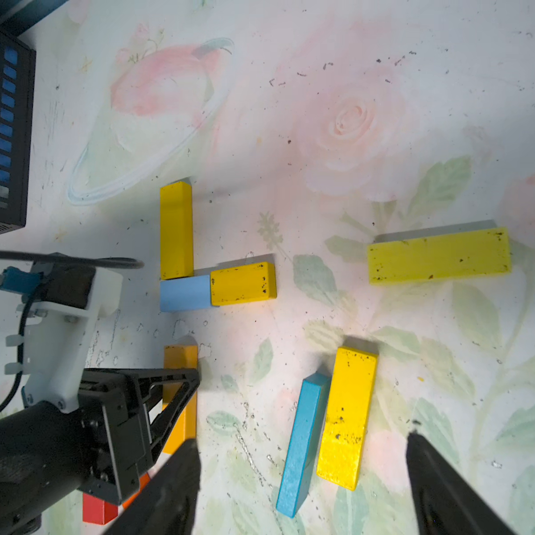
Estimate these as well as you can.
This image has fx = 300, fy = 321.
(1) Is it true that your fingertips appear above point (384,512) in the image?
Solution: yes
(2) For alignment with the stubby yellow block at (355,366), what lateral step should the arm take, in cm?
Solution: right: 4.4
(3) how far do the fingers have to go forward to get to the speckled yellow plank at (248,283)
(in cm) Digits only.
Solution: 16.7
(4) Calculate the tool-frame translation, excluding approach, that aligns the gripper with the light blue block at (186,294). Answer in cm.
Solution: left: 10.3, then down: 5.5
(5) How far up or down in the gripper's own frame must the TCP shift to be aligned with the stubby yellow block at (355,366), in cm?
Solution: down: 6.7
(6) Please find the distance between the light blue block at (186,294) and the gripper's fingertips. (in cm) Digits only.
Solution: 21.7
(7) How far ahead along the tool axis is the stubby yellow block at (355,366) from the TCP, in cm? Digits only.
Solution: 10.7
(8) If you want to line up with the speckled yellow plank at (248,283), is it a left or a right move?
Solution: left
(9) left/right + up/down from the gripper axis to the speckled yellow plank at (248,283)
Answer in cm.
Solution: left: 4.0, then down: 3.5
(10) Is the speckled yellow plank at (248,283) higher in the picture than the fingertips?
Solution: yes
